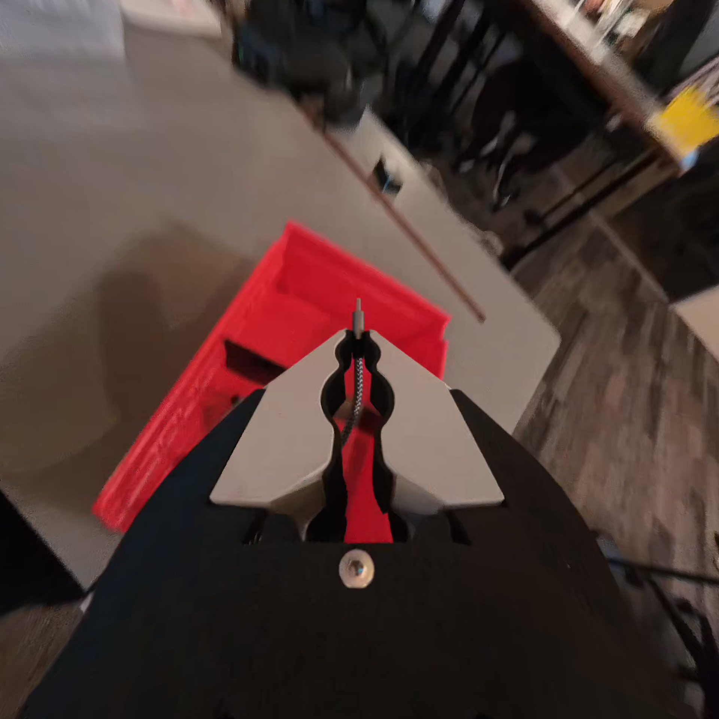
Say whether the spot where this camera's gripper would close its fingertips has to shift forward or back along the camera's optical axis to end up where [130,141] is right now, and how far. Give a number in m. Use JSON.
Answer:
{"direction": "forward", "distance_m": 0.225}

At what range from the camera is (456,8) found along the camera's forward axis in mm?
1452

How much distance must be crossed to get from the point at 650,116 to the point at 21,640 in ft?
7.953

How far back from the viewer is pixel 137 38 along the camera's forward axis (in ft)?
1.466

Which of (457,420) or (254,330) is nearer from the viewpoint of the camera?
(457,420)

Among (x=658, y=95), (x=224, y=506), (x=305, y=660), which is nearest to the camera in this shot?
(x=305, y=660)

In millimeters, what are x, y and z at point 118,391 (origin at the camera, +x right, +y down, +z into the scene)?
(-222, 30, 278)

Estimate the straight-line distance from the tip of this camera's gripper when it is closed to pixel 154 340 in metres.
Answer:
0.259

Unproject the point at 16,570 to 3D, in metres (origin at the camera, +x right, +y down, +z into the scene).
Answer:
(-0.318, 0.195, 0.280)

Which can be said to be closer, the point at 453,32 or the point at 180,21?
the point at 180,21

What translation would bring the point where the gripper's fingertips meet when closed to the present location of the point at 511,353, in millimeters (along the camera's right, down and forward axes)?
(278, 2, 399)

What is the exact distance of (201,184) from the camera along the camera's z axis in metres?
0.401

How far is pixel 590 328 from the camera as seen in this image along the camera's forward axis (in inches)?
85.52

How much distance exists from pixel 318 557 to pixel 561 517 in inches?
1.93

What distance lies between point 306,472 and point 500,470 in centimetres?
4.5

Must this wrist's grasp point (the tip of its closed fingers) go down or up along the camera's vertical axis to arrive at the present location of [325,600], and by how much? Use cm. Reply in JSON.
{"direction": "down", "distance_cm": 5.0}

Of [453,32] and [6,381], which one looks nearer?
[6,381]

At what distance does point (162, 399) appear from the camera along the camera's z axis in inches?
11.48

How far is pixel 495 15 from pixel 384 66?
98.8 centimetres

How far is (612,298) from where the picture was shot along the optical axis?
252.9cm

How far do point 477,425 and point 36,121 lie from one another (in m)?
0.549

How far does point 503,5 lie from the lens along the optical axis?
1205 mm

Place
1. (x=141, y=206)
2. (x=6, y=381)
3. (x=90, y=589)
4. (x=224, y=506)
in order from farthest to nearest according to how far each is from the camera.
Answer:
(x=141, y=206)
(x=6, y=381)
(x=90, y=589)
(x=224, y=506)

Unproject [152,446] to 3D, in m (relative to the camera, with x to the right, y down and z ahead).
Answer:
(-0.142, 0.060, 0.206)

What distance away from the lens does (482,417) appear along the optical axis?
0.085 metres

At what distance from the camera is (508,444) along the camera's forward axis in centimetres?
7.7

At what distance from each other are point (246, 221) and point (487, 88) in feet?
6.724
